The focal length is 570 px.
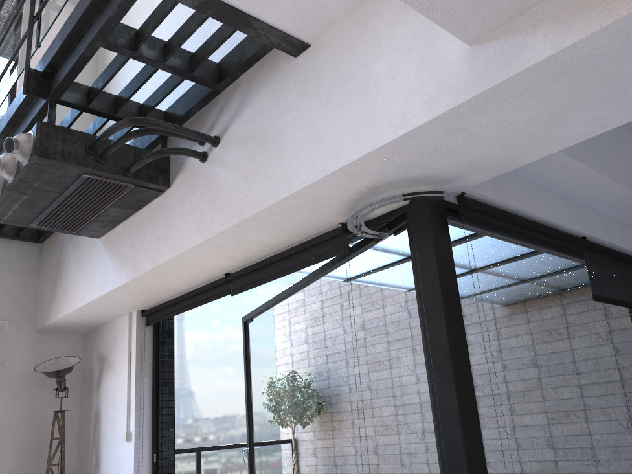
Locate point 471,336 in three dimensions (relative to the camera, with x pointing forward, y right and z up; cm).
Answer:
(248, 67, -43)

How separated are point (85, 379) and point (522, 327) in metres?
3.56

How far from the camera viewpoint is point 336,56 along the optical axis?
7.60 ft

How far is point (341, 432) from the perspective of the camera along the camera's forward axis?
10.1 ft

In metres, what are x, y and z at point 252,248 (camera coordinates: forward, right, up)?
(3.05, -0.34, -0.06)

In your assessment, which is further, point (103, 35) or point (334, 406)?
point (334, 406)

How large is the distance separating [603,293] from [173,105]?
8.88ft

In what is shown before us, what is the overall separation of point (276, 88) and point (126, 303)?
2.12m

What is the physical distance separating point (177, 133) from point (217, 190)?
1.08ft

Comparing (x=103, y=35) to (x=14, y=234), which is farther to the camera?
(x=14, y=234)

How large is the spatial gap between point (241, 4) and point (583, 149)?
1798mm

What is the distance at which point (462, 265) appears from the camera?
2.60 metres

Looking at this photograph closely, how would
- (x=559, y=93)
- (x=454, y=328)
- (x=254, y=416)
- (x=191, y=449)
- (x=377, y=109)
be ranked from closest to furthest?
(x=559, y=93)
(x=377, y=109)
(x=454, y=328)
(x=254, y=416)
(x=191, y=449)

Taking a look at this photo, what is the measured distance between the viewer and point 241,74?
2.84m

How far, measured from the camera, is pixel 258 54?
2.70m

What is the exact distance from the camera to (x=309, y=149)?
2346mm

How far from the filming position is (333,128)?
2.26m

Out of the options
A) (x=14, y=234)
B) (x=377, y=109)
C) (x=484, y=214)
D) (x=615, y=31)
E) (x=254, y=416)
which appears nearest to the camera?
(x=615, y=31)

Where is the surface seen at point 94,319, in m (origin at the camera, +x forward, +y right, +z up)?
(4.39, -1.70, -0.63)

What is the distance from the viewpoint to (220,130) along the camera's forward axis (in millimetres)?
2911

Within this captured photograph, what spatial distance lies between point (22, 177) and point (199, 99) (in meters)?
1.00

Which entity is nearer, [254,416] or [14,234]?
[254,416]

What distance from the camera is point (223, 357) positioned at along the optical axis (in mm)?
41738
